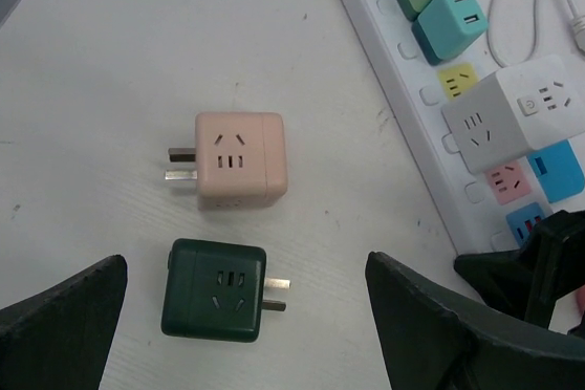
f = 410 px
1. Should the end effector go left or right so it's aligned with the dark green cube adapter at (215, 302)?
left
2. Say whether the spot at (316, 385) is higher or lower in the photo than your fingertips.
lower
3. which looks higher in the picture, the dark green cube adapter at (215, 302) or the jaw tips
the jaw tips
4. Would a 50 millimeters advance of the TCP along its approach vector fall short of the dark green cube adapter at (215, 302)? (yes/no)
no
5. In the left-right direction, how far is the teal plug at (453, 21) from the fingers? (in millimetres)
right 141 millimeters
